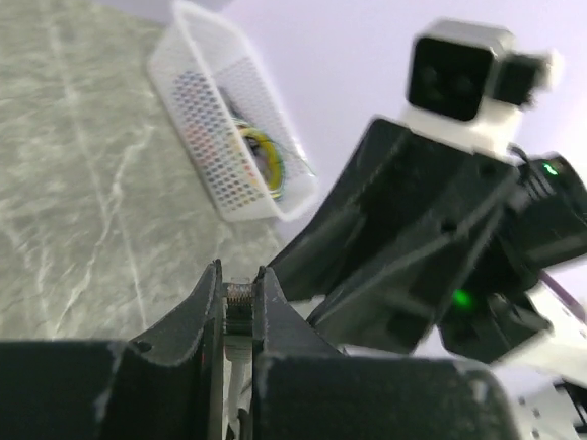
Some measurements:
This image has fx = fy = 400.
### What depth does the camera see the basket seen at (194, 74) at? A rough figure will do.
0.55m.

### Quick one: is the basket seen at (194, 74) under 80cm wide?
Yes.

